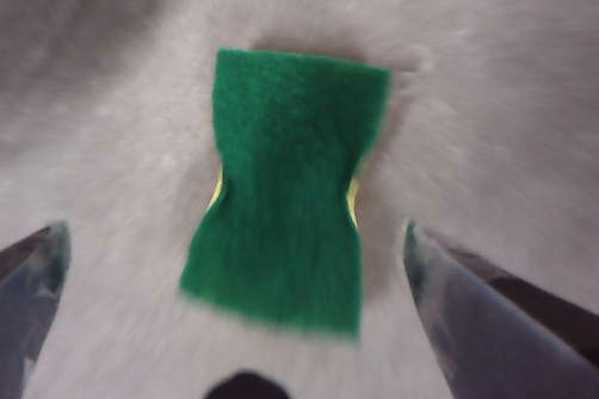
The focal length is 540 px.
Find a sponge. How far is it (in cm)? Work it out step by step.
Location: (275, 257)
Endpoints: (267, 322), (301, 55)
Size in the image = √((301 - 267)² + (322 - 55)²) = 269 px
Real size ≈ 9.8 cm
Depth = focal length · real size / size in the image = 540 · 9.8 / 269 = 19.7 cm
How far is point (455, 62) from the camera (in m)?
0.23
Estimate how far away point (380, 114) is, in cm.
19.6
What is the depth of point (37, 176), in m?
0.25
